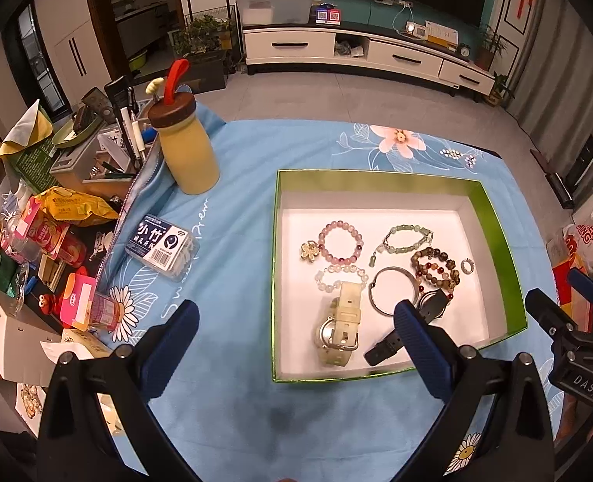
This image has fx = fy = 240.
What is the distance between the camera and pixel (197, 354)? 22.1 cm
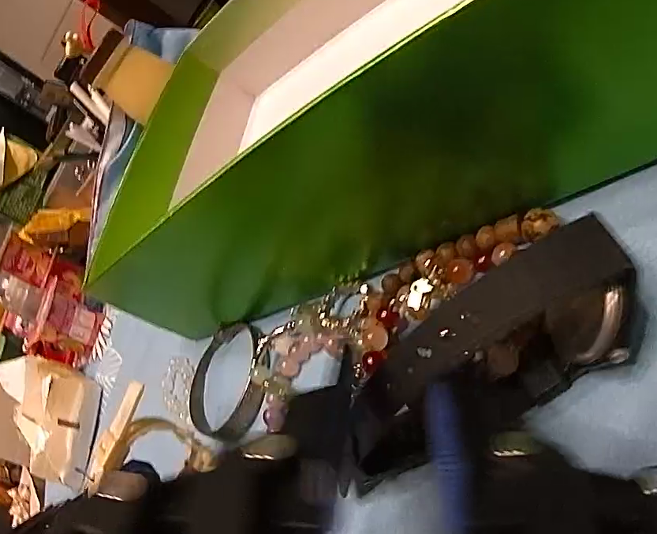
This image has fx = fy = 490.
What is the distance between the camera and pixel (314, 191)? 14.0 cm
